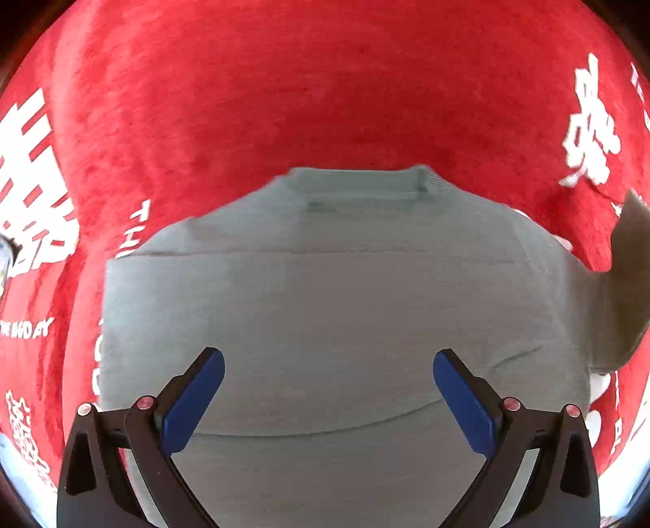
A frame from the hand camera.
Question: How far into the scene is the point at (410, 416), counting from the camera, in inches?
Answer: ~5.6 in

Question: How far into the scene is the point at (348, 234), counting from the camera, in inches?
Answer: ~7.9 in

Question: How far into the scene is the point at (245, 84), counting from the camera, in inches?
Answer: ~6.0 in

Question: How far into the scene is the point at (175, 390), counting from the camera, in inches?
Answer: ~2.8 in

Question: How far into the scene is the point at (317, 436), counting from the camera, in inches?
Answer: ~5.4 in

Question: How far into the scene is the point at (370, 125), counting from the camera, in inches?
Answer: ~7.7 in

